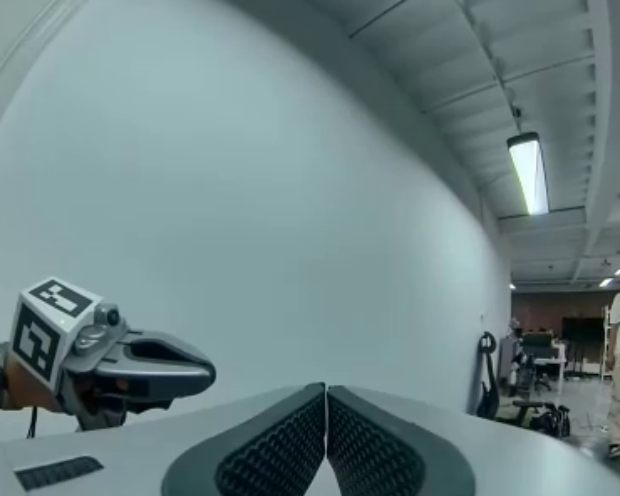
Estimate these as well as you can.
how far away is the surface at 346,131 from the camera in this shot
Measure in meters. 0.992
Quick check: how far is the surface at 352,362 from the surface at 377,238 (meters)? 0.519
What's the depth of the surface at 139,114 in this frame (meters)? 0.523
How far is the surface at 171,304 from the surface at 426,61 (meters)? 1.652
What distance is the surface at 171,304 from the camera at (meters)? 0.540
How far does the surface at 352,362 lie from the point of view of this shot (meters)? 0.883
